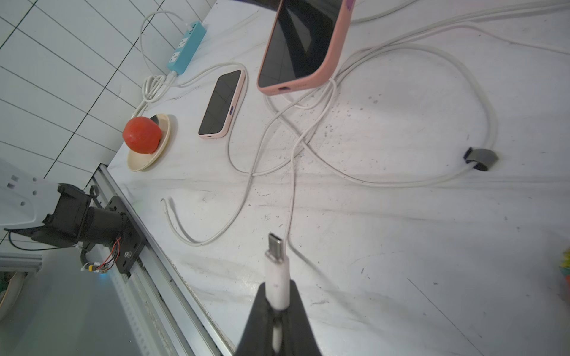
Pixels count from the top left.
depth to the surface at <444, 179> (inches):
8
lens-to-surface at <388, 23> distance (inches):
12
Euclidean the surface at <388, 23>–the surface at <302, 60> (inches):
10
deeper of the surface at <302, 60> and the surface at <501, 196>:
surface at <501, 196>
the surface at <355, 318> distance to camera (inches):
8
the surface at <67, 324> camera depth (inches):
16
